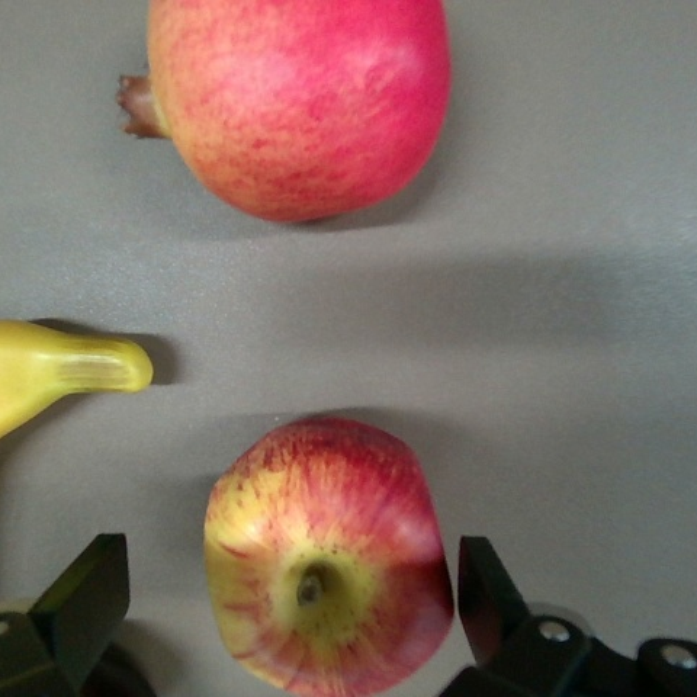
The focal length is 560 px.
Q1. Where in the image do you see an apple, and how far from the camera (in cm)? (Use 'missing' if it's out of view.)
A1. (327, 577), 13.7 cm

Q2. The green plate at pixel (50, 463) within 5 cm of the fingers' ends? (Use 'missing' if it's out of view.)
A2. missing

